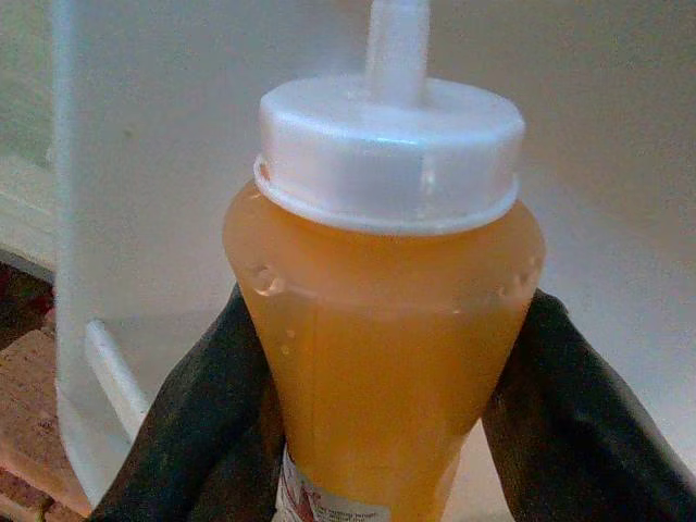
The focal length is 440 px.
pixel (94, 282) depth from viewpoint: 156 millimetres
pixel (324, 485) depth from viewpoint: 71 millimetres
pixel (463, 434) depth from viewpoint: 70 millimetres
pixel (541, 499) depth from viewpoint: 63 millimetres
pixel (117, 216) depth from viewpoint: 142 millimetres
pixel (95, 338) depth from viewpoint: 167 millimetres
